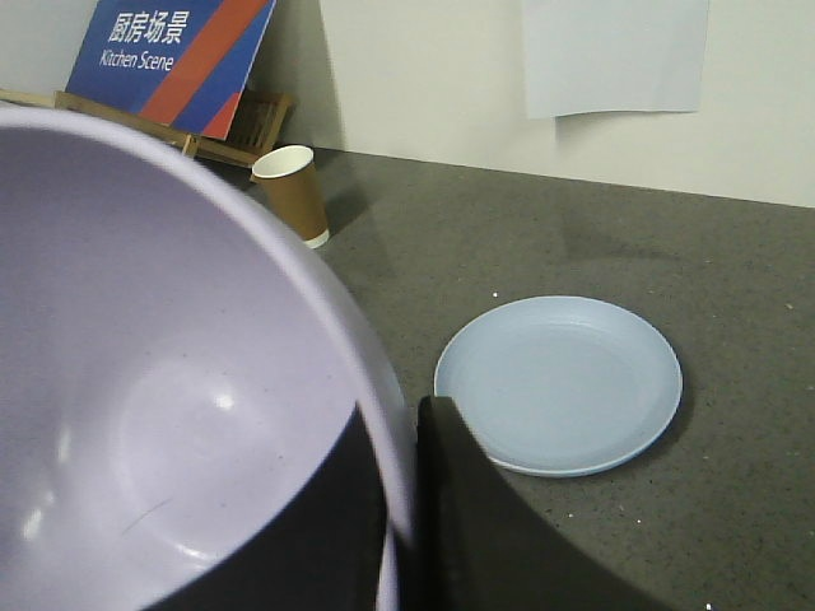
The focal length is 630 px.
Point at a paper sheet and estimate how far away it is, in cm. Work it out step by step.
Position in the image: (613, 54)
Edges: (524, 59), (703, 59)
Size in pixels = 703 - 524 = 179 px
Real size ≈ 20.6 cm
Distance = focal length · real size / size in pixels = 630 · 20.6 / 179 = 72.5 cm
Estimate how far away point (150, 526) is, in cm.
15.9
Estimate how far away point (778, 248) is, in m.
0.708
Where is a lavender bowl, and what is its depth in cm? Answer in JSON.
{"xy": [154, 383], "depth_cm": 16.2}
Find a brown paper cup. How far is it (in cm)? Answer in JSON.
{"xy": [293, 194], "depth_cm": 85.6}
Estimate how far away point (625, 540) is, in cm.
47.7
